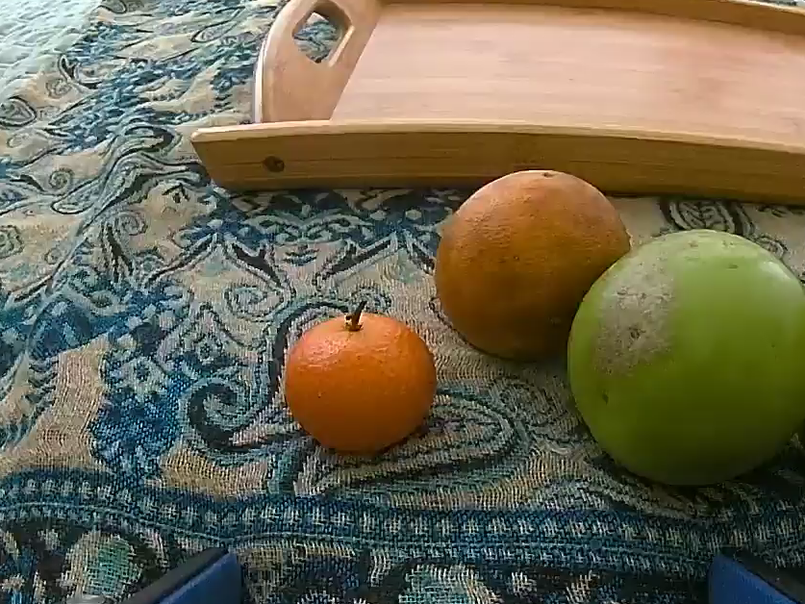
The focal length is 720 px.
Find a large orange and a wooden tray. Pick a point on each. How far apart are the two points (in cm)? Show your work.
Large orange: at (522, 249), depth ≈ 16.4 cm
Wooden tray: at (447, 80), depth ≈ 31.7 cm
Offset across the image ≈ 11.5 cm
Depth offset = 31.7 − 16.4 = 15.3 cm
Straight-line distance = √(offset across the image² + depth offset²) = √(11.5² + 15.3²) = 19.1 cm
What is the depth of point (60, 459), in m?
0.156
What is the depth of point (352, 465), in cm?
16.1
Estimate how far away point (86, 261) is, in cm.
20.8
